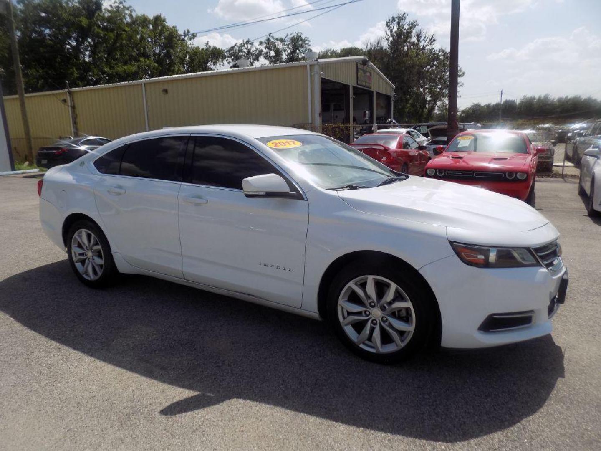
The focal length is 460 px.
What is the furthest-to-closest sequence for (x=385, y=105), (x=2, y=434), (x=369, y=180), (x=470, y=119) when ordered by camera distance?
(x=470, y=119) > (x=385, y=105) > (x=369, y=180) > (x=2, y=434)

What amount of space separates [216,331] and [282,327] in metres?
0.53

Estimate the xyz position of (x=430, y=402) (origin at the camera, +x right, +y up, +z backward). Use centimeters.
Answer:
(77, -105, -275)

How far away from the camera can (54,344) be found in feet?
11.6

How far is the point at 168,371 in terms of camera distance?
312cm

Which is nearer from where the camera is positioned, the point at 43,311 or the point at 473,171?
the point at 43,311

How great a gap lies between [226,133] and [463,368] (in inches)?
100

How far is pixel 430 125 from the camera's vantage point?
26922mm

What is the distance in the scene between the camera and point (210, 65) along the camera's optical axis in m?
45.8

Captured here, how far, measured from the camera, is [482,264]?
275 cm

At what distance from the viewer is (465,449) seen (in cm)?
234

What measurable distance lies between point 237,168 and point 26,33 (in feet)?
129

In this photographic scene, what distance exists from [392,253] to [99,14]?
3998 cm

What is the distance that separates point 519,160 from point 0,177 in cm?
1848

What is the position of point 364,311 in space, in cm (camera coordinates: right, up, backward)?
(43, -58, -313)

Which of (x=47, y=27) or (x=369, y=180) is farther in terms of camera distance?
(x=47, y=27)

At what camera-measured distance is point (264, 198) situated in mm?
3443

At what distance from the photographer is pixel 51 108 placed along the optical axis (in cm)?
2594

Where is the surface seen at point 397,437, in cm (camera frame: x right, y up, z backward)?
(51, -112, -244)

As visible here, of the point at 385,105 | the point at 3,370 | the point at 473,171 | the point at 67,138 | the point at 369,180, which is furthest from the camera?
the point at 385,105

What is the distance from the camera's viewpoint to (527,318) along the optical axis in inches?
113

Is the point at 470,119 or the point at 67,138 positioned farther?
the point at 470,119

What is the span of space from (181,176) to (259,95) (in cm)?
1600
